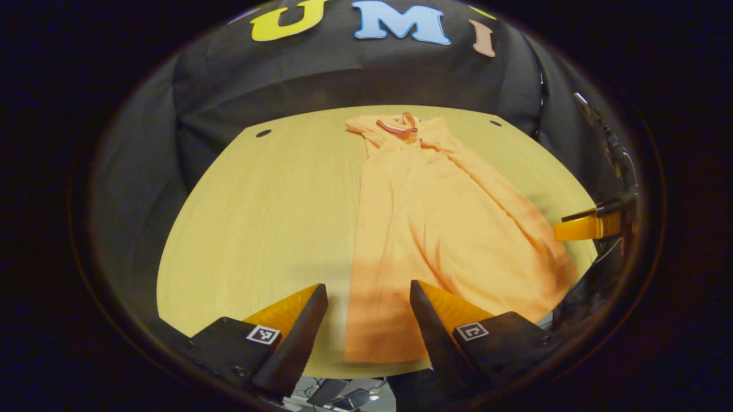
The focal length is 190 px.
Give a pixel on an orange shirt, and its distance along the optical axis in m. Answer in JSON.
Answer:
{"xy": [434, 229], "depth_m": 0.215}

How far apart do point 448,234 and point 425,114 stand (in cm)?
53.0

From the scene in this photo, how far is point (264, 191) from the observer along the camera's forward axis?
0.942ft

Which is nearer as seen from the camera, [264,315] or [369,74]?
[264,315]

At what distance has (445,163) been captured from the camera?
12.29 inches

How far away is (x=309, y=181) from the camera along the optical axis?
299 mm

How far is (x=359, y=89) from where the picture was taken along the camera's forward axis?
22.26 inches

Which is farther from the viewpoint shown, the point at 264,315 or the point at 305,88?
the point at 305,88

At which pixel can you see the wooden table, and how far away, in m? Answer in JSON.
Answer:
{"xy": [257, 217], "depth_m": 0.248}

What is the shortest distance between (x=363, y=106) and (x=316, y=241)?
656 millimetres

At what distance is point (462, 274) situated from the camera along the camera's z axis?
0.170m

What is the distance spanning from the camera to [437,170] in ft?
0.981

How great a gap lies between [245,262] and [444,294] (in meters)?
0.232

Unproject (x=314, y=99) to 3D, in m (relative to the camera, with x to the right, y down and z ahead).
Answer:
(-0.200, -0.490, 0.581)

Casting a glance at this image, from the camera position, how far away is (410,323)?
0.143 m

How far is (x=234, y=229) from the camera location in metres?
0.232

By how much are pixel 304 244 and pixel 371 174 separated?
15.9 centimetres

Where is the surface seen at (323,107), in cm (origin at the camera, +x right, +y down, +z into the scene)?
(-16.6, -46.2, 61.2)

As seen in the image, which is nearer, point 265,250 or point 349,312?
point 349,312
